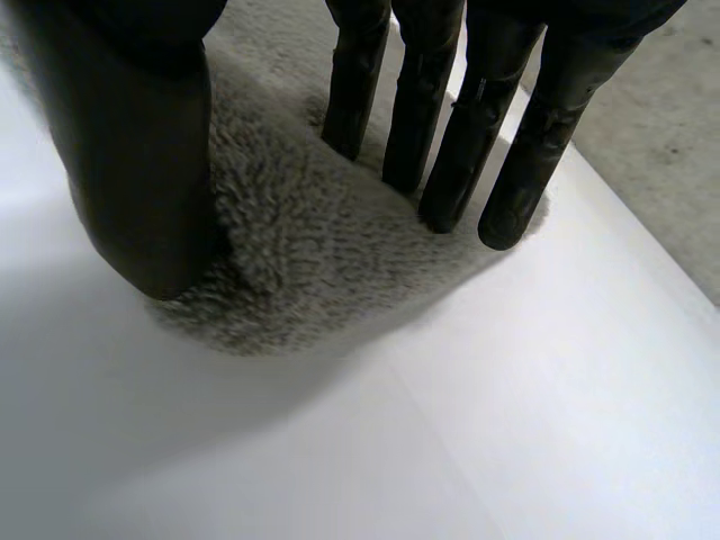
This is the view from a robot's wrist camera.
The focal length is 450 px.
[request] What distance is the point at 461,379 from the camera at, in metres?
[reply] I'd estimate 0.162 m.
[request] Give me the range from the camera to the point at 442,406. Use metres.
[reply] About 0.151 m from the camera.
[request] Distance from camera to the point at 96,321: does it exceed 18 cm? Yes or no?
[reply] no
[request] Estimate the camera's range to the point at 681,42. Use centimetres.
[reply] Estimated at 49.9 cm.
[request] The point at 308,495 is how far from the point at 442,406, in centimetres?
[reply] Just about 5.9 cm.
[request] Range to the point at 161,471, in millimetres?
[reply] About 97 mm.
